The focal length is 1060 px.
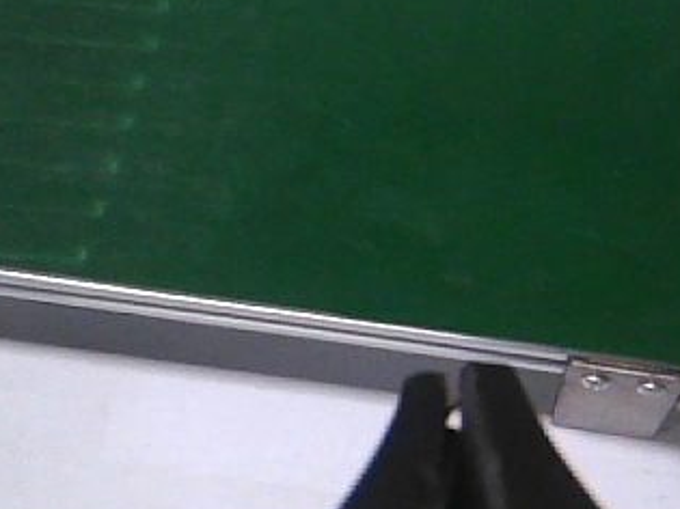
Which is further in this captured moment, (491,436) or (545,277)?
(545,277)

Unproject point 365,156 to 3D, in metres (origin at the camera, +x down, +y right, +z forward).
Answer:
(-0.030, 0.008, 0.321)

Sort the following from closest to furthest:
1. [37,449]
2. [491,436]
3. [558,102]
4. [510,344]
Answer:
1. [491,436]
2. [510,344]
3. [558,102]
4. [37,449]

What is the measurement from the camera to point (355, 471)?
1.168 feet

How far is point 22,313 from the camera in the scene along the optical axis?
0.34 metres

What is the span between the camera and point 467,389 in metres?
0.11

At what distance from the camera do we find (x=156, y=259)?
31.5 cm

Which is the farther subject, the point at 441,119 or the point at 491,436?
the point at 441,119

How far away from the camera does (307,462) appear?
0.36 m

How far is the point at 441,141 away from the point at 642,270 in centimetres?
7.1

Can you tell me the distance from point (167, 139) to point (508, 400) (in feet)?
0.79

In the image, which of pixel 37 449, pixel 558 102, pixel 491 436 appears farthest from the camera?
pixel 37 449

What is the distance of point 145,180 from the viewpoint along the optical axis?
325 mm

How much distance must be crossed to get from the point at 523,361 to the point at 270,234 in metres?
0.08

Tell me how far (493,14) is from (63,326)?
0.17 m

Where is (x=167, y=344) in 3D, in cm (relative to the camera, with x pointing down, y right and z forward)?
(2.8, -5.4, 35.2)

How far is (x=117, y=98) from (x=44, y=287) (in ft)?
0.20

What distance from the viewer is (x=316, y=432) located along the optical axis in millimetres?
362

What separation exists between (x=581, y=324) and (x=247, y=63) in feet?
0.43

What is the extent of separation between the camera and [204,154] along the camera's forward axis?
326 millimetres

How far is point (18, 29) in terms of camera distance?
34.9cm

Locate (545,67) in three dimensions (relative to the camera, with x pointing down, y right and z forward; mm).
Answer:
(-58, 64, 326)

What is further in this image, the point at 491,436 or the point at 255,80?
the point at 255,80
